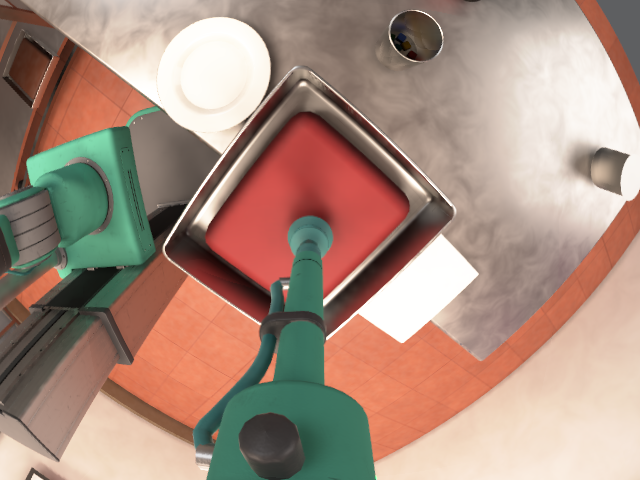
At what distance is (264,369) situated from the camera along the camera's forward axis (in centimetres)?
10.2

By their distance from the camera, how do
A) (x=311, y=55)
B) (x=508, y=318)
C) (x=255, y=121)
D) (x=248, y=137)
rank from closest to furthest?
(x=255, y=121) → (x=248, y=137) → (x=311, y=55) → (x=508, y=318)

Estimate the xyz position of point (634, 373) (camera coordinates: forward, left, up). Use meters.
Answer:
(1.017, -1.948, -0.827)

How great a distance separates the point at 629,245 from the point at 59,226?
3062mm

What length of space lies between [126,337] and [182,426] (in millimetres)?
2206

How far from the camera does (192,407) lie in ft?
6.344

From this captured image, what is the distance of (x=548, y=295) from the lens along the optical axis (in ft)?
1.849

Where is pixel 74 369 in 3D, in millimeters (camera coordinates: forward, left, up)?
(326, 373, -197)

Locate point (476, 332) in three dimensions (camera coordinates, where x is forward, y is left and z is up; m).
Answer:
(0.591, -0.346, -0.205)

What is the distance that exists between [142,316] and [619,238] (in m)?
2.723

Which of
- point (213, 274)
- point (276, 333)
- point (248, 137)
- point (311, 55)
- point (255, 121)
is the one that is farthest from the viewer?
point (311, 55)

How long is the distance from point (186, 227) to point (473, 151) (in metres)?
0.438

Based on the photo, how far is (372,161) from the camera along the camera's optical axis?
0.245m

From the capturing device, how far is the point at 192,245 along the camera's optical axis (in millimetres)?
260

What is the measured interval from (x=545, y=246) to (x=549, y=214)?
0.071 meters

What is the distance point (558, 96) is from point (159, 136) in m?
1.183

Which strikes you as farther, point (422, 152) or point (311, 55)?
point (422, 152)

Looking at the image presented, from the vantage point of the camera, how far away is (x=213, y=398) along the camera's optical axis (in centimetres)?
187.8

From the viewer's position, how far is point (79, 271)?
1.863 feet

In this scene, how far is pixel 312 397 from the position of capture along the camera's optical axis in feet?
0.222

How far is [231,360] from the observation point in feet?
5.641

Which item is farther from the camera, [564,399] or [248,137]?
[564,399]

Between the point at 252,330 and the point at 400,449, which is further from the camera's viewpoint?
the point at 400,449
